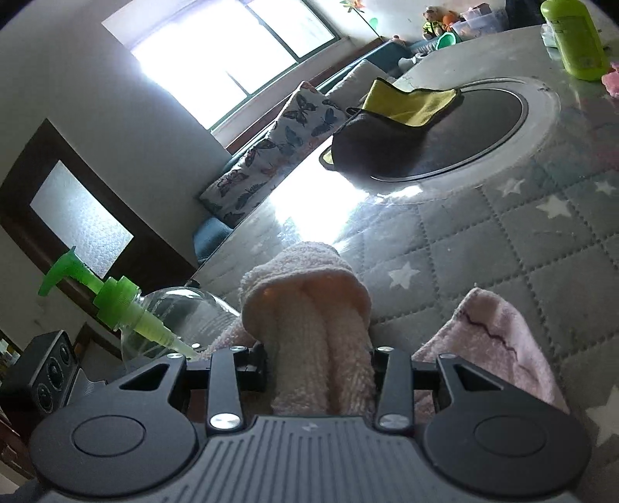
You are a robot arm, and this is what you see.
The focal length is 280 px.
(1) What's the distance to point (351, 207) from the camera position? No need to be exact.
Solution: Roughly 0.31 meters.
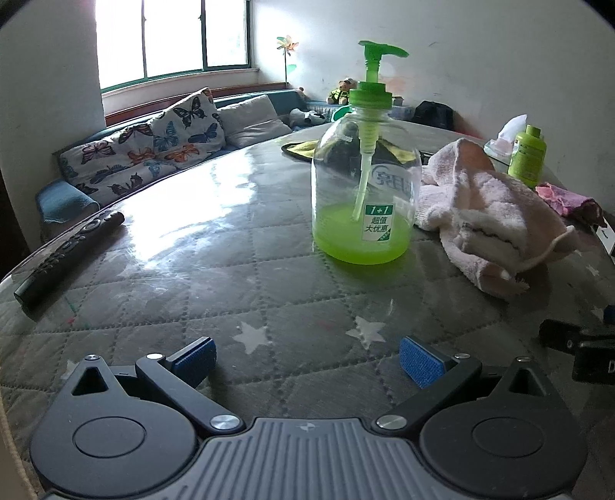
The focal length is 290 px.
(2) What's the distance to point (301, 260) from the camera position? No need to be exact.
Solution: Roughly 0.23 meters.
